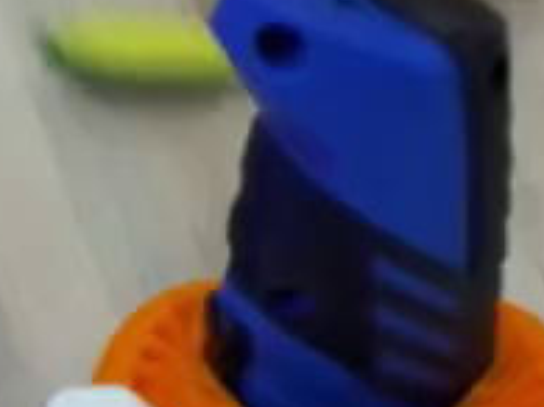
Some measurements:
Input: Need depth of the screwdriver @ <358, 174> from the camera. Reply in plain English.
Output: The screwdriver @ <358, 174> appears at a camera distance of 0.160 m.
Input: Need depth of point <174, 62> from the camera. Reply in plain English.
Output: Point <174, 62> appears at a camera distance of 0.474 m.
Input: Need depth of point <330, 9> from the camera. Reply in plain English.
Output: Point <330, 9> appears at a camera distance of 0.156 m.
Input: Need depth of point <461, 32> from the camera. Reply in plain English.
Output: Point <461, 32> appears at a camera distance of 0.154 m.
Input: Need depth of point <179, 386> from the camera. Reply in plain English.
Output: Point <179, 386> appears at a camera distance of 0.158 m.
